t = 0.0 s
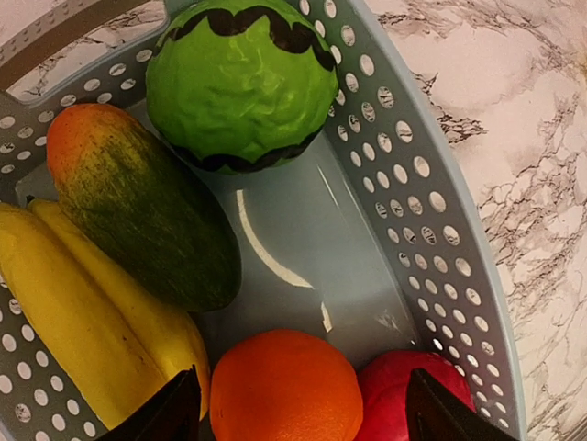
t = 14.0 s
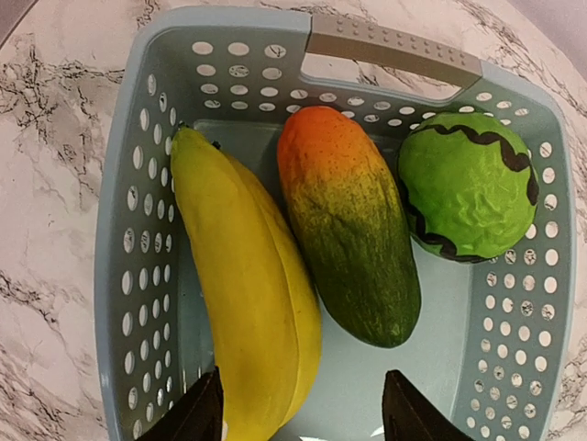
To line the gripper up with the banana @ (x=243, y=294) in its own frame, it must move 2.2 cm up.
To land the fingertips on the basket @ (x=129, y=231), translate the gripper 6.1 cm left, 4.5 cm up and 2.6 cm forward.
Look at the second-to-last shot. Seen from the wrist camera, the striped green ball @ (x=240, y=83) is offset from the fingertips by 2.0 cm left.
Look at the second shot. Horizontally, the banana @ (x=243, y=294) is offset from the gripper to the left.
